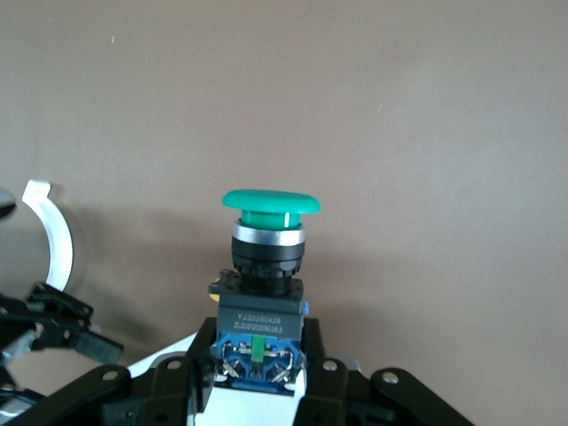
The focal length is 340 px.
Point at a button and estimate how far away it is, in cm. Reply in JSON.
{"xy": [271, 205], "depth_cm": 12.8}
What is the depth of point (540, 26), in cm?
30.3
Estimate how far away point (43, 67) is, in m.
0.432
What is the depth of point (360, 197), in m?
0.340
